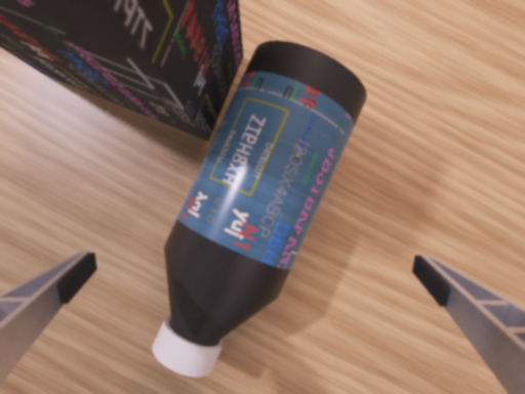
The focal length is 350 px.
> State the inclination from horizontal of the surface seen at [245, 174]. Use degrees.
13
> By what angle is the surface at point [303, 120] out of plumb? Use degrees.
80
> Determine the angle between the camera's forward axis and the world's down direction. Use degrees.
2
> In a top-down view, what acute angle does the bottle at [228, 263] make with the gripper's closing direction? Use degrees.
66
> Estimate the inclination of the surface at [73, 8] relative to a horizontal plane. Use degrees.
90
